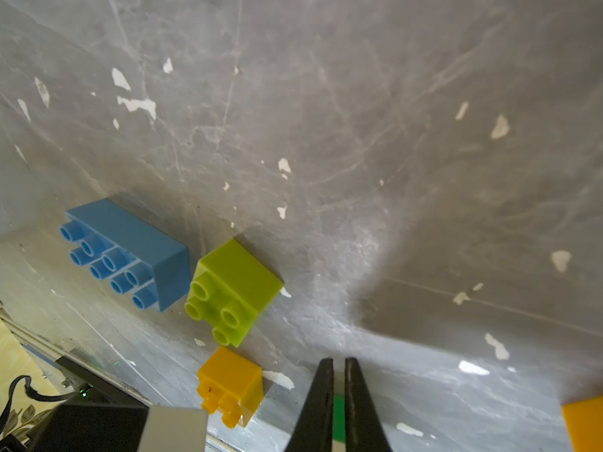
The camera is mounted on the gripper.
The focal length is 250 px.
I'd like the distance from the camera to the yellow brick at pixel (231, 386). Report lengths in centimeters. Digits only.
15.2
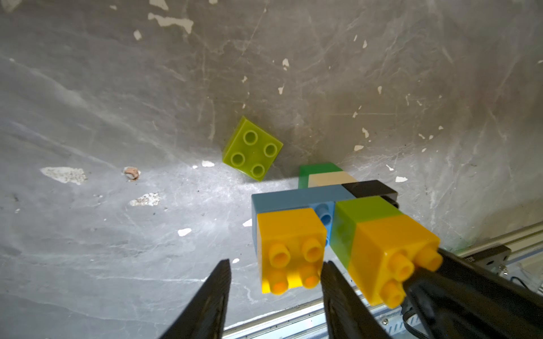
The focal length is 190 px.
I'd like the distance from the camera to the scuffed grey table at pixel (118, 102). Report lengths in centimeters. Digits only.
11.7
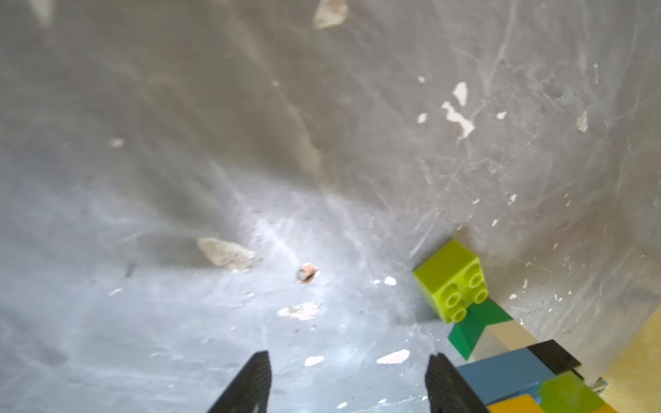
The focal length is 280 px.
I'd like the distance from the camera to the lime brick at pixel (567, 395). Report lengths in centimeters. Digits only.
14.3
